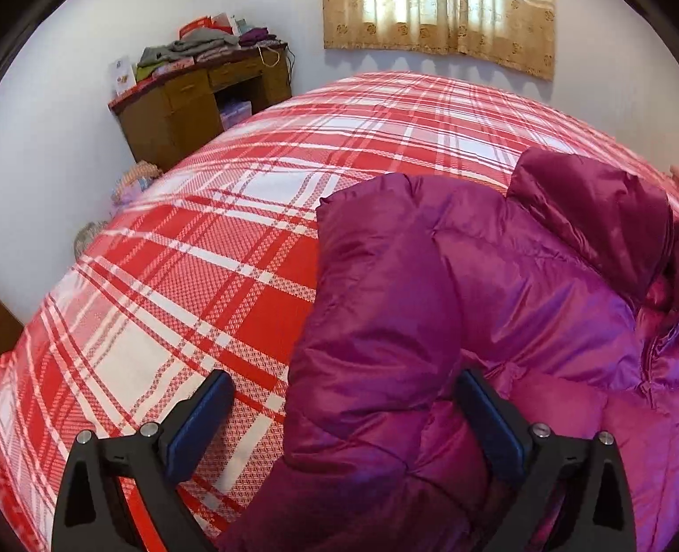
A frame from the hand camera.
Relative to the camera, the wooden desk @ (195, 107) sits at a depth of 106 cm.
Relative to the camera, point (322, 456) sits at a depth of 7 cm.
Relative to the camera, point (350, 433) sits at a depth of 7 cm.
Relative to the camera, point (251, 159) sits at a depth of 23 cm.
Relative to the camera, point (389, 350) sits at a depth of 8 cm.
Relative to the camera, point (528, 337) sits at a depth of 10 cm.
